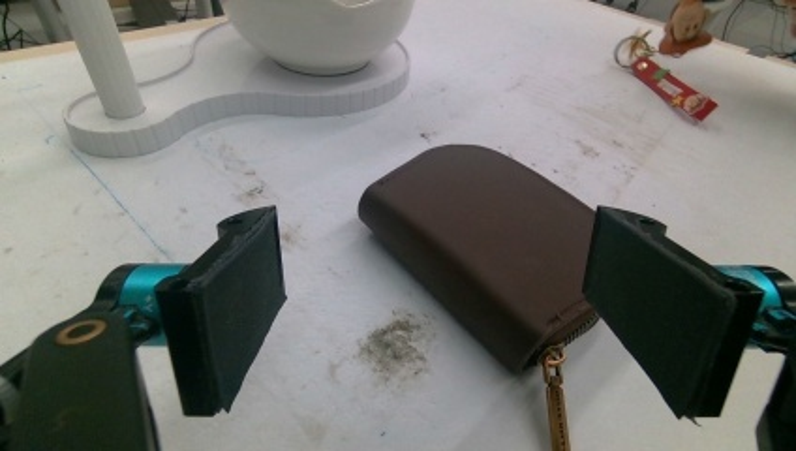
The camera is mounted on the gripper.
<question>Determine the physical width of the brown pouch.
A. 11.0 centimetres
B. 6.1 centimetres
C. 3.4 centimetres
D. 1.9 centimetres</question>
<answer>A</answer>
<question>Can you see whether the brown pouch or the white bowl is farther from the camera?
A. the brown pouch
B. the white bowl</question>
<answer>B</answer>
